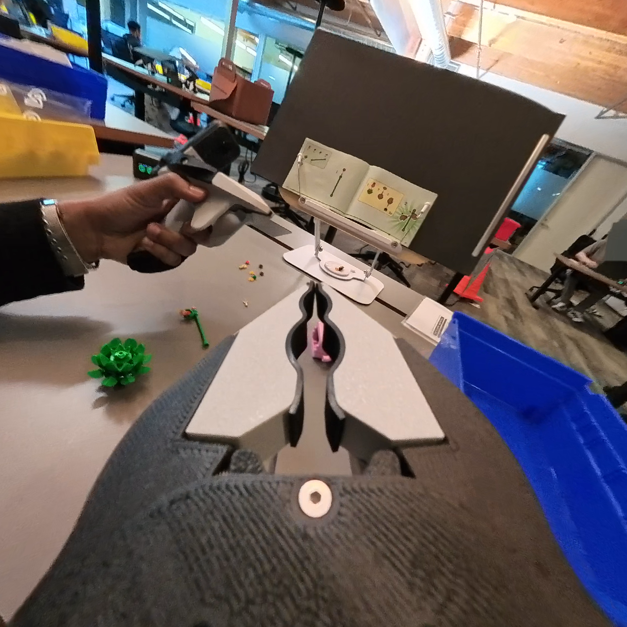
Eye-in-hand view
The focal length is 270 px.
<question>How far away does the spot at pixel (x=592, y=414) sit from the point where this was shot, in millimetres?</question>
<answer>364 millimetres.</answer>
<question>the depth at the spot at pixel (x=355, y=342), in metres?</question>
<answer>0.093 metres.</answer>
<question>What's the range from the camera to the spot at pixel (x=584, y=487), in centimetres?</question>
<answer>32.4 centimetres.</answer>
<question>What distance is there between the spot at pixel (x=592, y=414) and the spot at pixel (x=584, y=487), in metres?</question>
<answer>0.097 metres.</answer>
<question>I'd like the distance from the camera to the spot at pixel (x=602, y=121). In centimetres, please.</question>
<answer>478.1 centimetres.</answer>
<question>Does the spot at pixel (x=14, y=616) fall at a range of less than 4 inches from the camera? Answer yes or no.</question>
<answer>No.</answer>
